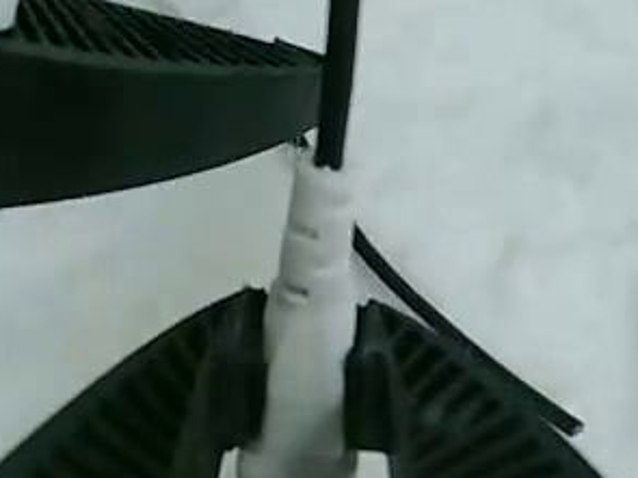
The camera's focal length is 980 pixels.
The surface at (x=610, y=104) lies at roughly 269 mm from the camera.
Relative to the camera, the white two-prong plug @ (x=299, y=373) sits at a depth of 125 mm.
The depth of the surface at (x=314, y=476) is 130 mm.
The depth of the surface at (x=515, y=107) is 272 mm.
